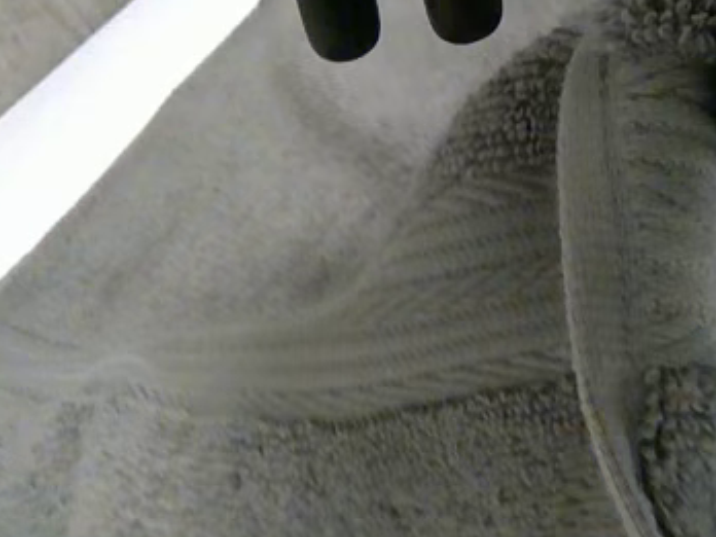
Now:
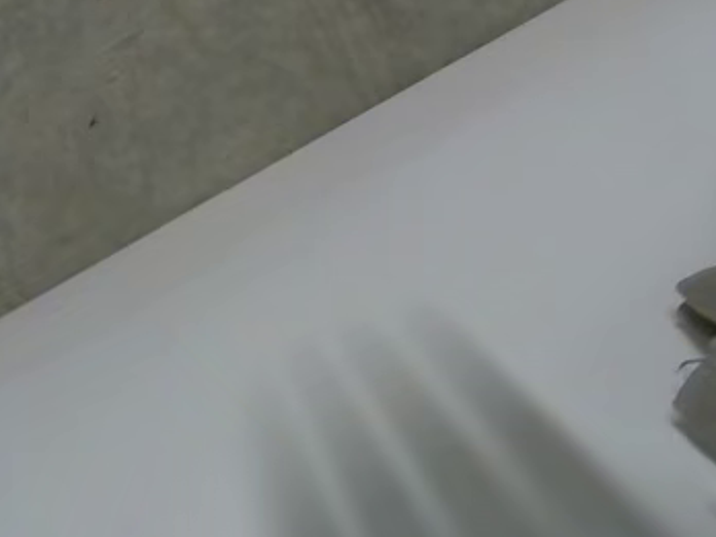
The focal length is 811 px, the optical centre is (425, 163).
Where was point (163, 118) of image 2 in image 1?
out of view
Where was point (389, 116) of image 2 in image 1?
[108, 40]
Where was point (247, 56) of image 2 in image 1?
out of view
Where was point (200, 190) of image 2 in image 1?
out of view
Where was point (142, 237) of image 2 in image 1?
out of view
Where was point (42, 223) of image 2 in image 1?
out of view
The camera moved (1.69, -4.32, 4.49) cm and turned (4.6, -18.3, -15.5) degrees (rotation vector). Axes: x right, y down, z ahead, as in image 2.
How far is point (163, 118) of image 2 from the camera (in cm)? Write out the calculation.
Same point in image 1: out of view, so can't triangulate
Depth by eye ≈ 64.7 cm
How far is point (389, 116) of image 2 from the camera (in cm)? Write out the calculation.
Same point in image 1: (108, 40)
Lens distortion: small
Without the rotation = (108, 40) rotated by (-4.6, 18.3, 15.5) degrees = (413, 70)
Parallax in y = 70 − 116 = -46 px
Pixels from centre = 70 − 163 = -93 px
Depth = (focal length × move down − pixels from centre × move ahead) / parallax = (811 × (-4.32) − (-93) × 4.49) / (-46) = (-3503.52 − (-417.57)) / (-46) = -3085.95 / (-46) = 67.1 cm
